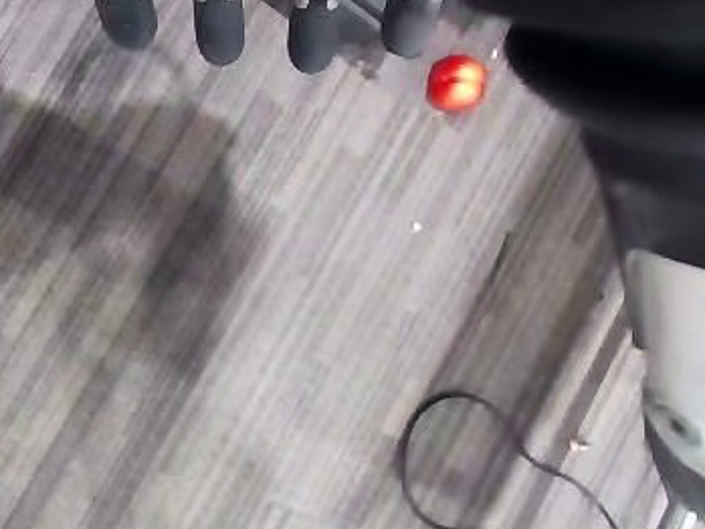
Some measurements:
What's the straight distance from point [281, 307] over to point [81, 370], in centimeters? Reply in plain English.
Between point [281, 307] and point [81, 370], the distance is 21 centimeters.
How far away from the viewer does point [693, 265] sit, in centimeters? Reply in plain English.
From where the picture was taken, point [693, 265] is about 8 centimeters away.
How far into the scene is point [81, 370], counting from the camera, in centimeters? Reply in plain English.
In this image, the depth of point [81, 370] is roughly 60 centimeters.
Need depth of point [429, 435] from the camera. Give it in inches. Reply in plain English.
Point [429, 435] sits 31 inches from the camera.
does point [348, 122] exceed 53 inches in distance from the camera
no
